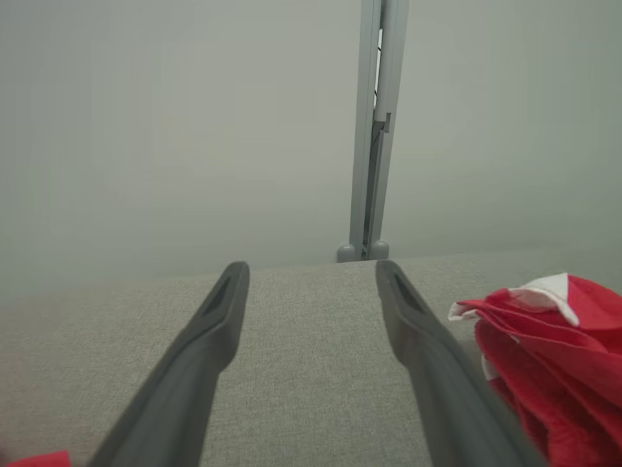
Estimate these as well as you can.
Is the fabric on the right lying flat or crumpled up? It is crumpled up in a heap.
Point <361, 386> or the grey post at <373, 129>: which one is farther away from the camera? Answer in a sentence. I think the grey post at <373, 129>.
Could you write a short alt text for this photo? A view between two dark gripper fingers of a grey surface with red and white cloth to the right and pale panels behind.
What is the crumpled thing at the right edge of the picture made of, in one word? Fabric
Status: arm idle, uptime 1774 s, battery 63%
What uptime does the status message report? 1774 s
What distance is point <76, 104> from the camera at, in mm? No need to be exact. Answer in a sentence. The camera is 521 mm from point <76, 104>.
